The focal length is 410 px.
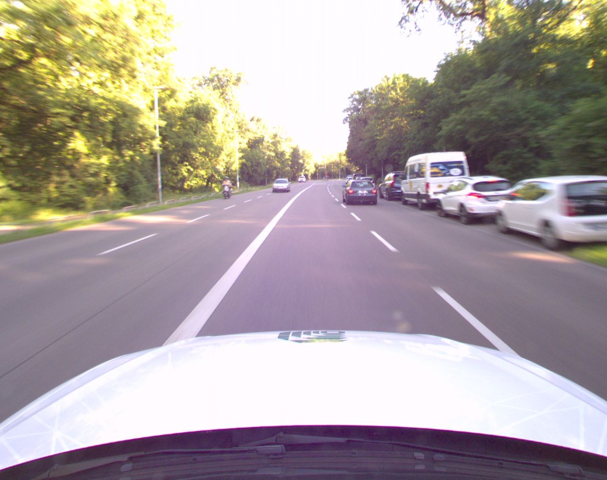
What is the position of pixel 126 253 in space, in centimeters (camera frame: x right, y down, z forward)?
(-356, 22, 844)

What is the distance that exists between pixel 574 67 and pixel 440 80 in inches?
276

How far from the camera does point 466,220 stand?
1316 cm

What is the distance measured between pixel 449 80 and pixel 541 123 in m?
7.07

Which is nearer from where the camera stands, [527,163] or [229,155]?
[527,163]

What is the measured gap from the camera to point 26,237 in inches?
433

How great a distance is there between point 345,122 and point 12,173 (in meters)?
60.8

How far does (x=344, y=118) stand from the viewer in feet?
243

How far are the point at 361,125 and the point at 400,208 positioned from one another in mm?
49735

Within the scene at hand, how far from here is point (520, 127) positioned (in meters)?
18.5

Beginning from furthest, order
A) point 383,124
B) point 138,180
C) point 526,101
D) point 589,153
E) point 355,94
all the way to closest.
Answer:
point 355,94, point 383,124, point 138,180, point 526,101, point 589,153

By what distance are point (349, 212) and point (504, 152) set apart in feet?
28.2

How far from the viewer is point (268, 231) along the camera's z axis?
11.6 meters

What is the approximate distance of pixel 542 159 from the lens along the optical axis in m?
18.7

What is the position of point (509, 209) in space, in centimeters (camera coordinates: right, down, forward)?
(515, -76, 1027)

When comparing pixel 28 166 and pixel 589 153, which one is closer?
pixel 589 153

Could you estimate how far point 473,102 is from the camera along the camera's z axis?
70.4 feet

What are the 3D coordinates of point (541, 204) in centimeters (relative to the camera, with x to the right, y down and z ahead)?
(505, -76, 869)

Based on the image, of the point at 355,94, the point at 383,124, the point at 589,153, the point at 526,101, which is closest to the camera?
the point at 589,153

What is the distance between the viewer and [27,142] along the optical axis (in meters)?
20.3

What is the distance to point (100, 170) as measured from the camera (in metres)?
22.8

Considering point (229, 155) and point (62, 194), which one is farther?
point (229, 155)

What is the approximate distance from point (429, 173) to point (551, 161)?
506 centimetres
